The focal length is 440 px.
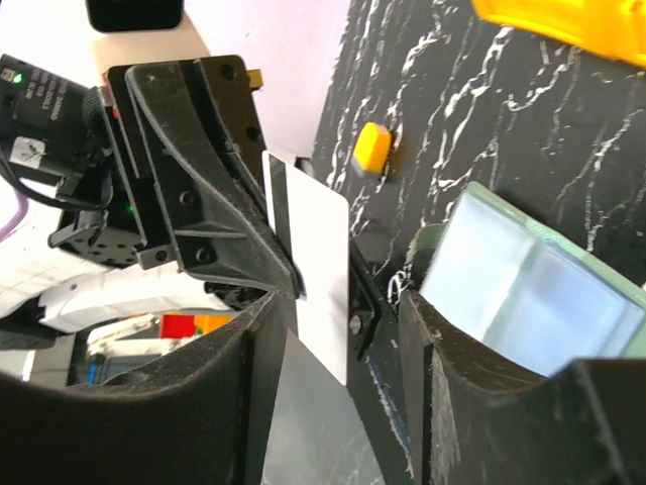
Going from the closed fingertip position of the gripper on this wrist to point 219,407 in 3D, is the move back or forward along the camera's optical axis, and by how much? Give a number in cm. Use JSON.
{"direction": "back", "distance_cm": 7.0}

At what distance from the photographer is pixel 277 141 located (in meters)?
0.731

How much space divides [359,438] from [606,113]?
367mm

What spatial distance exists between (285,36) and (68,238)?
45.6cm

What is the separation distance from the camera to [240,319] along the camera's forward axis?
0.377ft

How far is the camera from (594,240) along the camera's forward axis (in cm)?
21.3

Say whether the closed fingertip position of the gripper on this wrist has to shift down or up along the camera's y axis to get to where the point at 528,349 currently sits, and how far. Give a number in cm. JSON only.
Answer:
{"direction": "down", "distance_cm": 4.0}

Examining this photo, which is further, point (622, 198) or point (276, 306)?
point (622, 198)

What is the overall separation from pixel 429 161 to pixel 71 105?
26.2cm

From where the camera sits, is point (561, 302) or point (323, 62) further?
point (323, 62)

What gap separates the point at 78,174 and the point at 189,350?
0.227 meters

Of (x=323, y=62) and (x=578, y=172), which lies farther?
(x=323, y=62)

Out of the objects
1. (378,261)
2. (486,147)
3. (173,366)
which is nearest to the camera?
(173,366)

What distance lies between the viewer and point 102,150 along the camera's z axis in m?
0.271

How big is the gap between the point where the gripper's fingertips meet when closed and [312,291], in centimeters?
2.3

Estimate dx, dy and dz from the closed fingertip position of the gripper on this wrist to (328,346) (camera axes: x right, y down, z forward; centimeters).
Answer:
(-0.4, 2.2, 2.4)

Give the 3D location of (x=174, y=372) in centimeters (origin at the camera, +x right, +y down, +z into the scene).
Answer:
(-2.6, 2.3, 8.0)

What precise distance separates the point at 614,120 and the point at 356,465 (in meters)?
0.388

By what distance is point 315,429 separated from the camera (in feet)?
1.852

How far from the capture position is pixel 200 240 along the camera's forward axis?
224mm

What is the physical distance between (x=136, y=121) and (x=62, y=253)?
0.193 m

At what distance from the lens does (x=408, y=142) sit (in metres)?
0.414

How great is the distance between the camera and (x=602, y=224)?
0.210 m

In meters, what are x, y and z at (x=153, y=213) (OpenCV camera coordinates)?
(-0.086, -0.015, 0.232)

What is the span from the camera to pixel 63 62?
612 millimetres

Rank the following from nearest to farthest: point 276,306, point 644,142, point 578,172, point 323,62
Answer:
point 276,306, point 644,142, point 578,172, point 323,62

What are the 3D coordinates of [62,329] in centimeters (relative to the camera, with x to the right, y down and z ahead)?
(-28.1, 9.5, 49.7)
